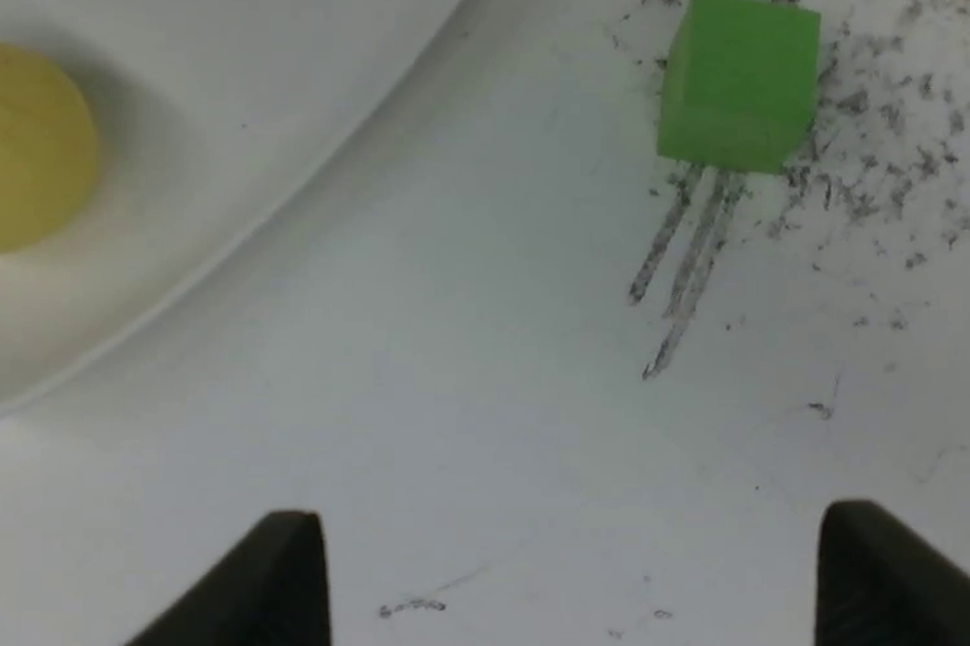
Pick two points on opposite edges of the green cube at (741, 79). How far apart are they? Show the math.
Physical span ≈ 4.6 cm
Edge pixels: (726, 167), (756, 0)
Apparent span = √((756 - 726)² + (167 - 0)²) = 170 px
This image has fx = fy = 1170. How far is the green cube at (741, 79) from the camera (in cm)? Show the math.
Depth = focal length · physical span / apparent span = 1170 · 4.6 / 170 = 31.7 cm
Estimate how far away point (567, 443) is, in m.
0.31
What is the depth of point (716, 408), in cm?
31.9
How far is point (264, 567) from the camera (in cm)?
10.1
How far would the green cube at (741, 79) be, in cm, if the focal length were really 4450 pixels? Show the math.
Depth = focal length · physical span / apparent span = 4450 · 4.6 / 170 = 120.4 cm
